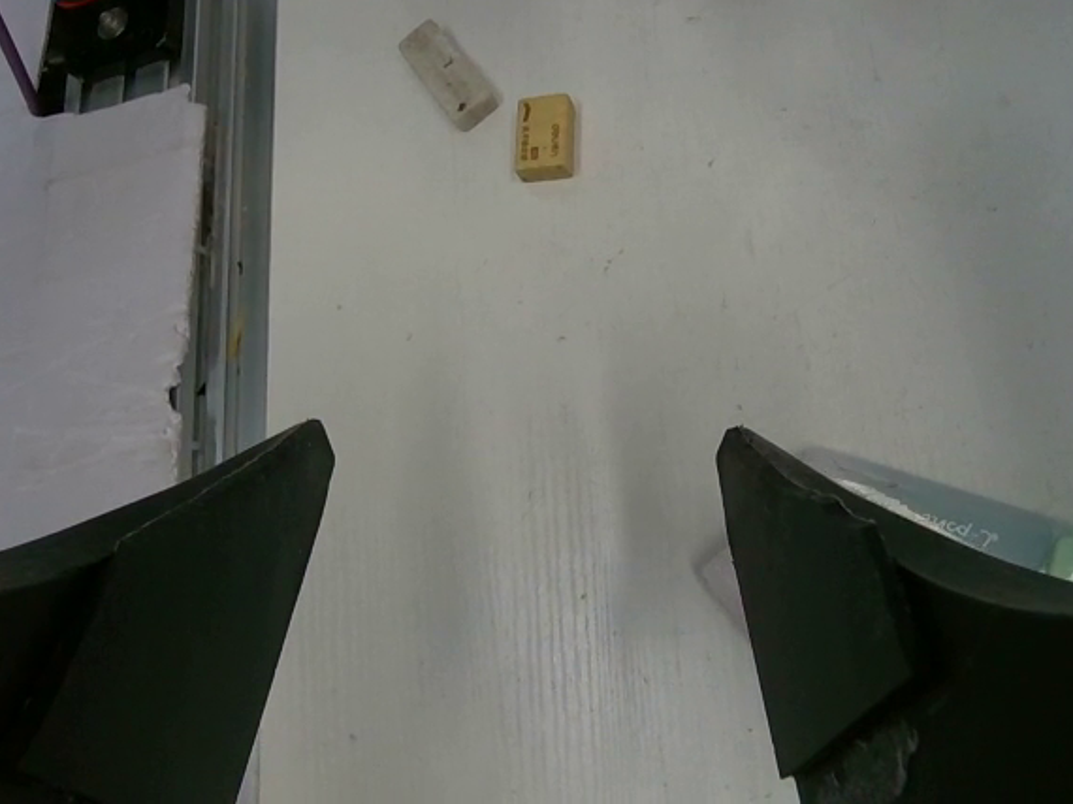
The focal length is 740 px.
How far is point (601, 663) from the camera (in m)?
0.253
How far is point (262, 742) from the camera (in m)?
0.282
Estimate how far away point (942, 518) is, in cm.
22.3
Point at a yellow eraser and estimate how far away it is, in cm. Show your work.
Position in the image: (546, 138)
Edge pixels: (544, 180), (547, 95)
Apparent size = √((547 - 544)² + (180 - 95)²) = 85 px
Actual size ≈ 3.5 cm
Distance = focal length × actual size / apparent size = 740 × 3.5 / 85 = 30.5 cm
